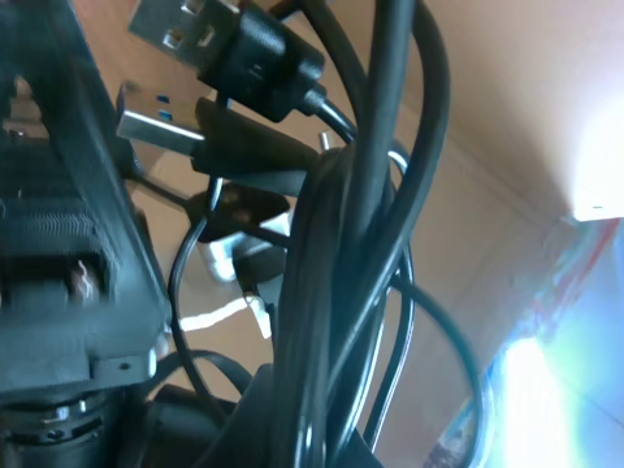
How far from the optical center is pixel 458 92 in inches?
28.31

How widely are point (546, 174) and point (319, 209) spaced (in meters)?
0.840

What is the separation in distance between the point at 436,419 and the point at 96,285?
0.906m

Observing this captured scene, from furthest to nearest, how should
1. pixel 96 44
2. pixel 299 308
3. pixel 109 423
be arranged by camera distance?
1. pixel 96 44
2. pixel 109 423
3. pixel 299 308

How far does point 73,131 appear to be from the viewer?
0.313ft

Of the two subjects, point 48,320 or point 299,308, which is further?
point 48,320

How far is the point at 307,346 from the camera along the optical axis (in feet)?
0.246

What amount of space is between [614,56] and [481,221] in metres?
0.403

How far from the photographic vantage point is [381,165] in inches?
3.41

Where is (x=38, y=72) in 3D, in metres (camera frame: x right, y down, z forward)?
(-0.059, -0.035, 0.088)

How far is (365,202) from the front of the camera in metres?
0.086

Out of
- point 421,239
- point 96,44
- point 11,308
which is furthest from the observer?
point 421,239

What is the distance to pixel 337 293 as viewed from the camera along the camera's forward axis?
8.5 centimetres

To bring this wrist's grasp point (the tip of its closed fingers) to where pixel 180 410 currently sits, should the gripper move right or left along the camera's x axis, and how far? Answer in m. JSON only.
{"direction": "left", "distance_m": 0.055}

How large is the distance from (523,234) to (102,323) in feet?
3.012

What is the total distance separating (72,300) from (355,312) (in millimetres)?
76

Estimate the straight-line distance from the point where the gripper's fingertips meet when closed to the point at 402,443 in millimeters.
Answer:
883

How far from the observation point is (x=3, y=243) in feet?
0.315

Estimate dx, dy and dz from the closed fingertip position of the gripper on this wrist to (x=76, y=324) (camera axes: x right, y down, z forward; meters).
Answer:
(-0.059, -0.009, 0.016)

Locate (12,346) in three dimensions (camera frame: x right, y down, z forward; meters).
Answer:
(-0.078, 0.029, 0.106)

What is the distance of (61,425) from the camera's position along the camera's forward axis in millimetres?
158

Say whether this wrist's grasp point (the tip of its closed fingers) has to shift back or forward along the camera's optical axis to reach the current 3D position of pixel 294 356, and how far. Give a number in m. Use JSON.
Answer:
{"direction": "back", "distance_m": 0.021}

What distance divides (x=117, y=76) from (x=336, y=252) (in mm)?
473

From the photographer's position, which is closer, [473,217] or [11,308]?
[11,308]

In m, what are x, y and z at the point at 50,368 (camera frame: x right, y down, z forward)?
(-0.073, 0.038, 0.114)

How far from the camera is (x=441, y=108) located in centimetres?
9.3

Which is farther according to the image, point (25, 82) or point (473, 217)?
point (473, 217)
